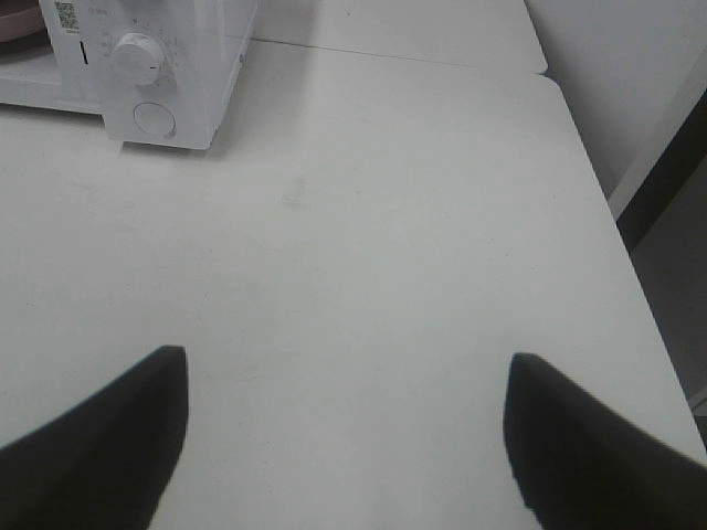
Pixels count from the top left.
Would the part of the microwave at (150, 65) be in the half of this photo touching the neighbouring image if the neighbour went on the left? yes
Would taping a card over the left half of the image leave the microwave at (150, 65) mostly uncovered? no
